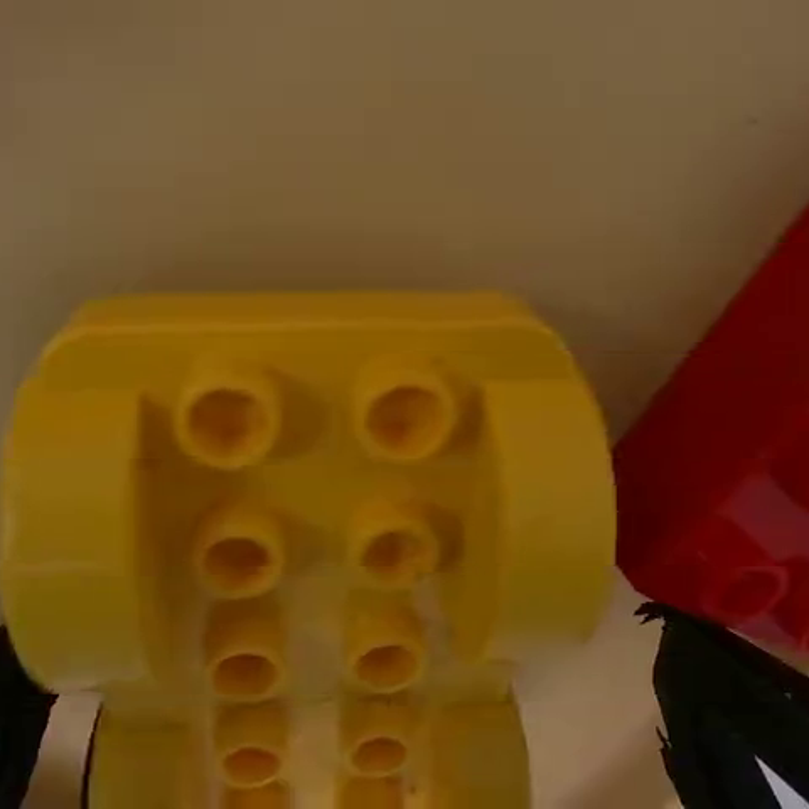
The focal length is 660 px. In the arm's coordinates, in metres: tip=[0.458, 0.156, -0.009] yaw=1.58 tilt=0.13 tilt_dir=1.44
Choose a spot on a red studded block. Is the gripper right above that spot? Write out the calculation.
Red studded block: at (747, 464)
Spot straight below the gripper: (354, 649)
Offset right in the picture ≈ 0.042 m
Offset up in the picture ≈ 0.036 m
Picture right, in the arm's axes = (cos(yaw), sin(yaw)) = (cos(1.58), sin(1.58)) = (-0.009, 1.000)
Picture up, in the arm's axes = (-sin(yaw), cos(yaw)) = (-1.000, -0.009)
Move = offset right * picture right + offset up * picture up = 0.042 * (-0.009, 1.000) + 0.036 * (-1.000, -0.009) = (-0.036, 0.042) m
Target = tip + move = (0.458, 0.156) + (-0.036, 0.042) = (0.422, 0.198) m
Length of the move = sqrt((-0.036)^2 + 0.042^2) = 0.055 m
Lined up (within 0.02 m)? 0.055 >= 0.02, so no
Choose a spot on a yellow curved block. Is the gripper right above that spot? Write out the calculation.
Yellow curved block: at (300, 518)
Spot straight below the gripper: (354, 649)
Offset right in the picture ≈ -0.008 m
Offset up in the picture ≈ 0.033 m
Picture right, in the arm's axes = (cos(yaw), sin(yaw)) = (cos(1.58), sin(1.58)) = (-0.009, 1.000)
Picture up, in the arm's axes = (-sin(yaw), cos(yaw)) = (-1.000, -0.009)
Move = offset right * picture right + offset up * picture up = -0.008 * (-0.009, 1.000) + 0.033 * (-1.000, -0.009) = (-0.033, -0.008) m
Target = tip + move = (0.458, 0.156) + (-0.033, -0.008) = (0.425, 0.148) m
Length of the move = sqrt((-0.033)^2 + (-0.008)^2) = 0.034 m
Lined up (within 0.02 m)? 0.034 >= 0.02, so no
